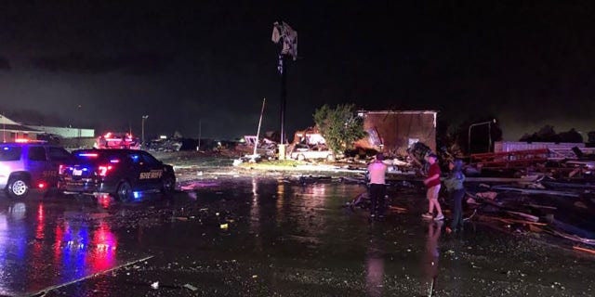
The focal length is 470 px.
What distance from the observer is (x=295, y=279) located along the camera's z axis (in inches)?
253

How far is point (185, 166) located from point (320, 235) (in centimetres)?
2476

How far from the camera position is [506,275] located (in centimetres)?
685

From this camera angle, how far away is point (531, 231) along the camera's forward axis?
10.5m

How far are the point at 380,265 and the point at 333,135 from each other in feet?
104

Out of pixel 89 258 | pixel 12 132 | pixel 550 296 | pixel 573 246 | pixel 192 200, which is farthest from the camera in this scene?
pixel 12 132

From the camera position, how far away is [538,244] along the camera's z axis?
30.0 ft

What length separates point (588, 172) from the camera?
880 inches

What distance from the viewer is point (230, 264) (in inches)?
284

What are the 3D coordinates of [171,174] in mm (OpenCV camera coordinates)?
(-4604, 934, 17359)

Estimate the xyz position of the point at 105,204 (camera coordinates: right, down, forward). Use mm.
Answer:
(-5549, 1626, 13727)

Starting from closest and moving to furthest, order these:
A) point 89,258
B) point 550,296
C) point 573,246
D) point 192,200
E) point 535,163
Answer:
point 550,296
point 89,258
point 573,246
point 192,200
point 535,163

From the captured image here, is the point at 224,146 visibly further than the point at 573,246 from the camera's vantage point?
Yes

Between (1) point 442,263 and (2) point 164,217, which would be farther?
(2) point 164,217

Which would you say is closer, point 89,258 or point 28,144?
point 89,258

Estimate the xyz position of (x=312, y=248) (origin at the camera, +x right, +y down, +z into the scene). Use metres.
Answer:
(0.27, 1.76, 8.38)

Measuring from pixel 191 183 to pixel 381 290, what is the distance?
16217mm

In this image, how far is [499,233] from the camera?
404 inches

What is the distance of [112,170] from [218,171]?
14.9 meters

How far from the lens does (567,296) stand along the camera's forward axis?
589cm

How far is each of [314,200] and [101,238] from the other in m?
7.88

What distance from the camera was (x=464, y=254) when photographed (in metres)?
8.12

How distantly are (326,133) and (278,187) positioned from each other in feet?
66.7
